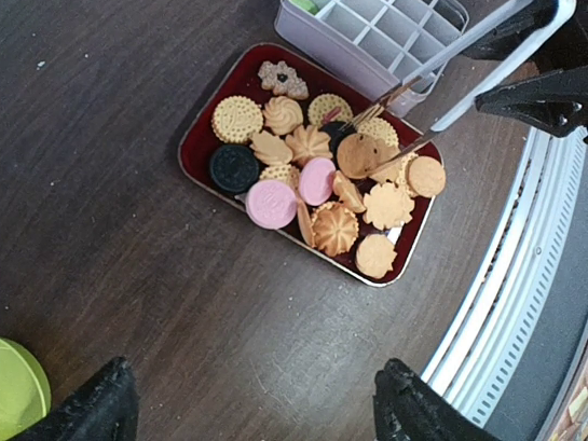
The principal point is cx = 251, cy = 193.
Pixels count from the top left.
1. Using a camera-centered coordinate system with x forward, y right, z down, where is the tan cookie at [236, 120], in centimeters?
33.5, -1.4, -6.9
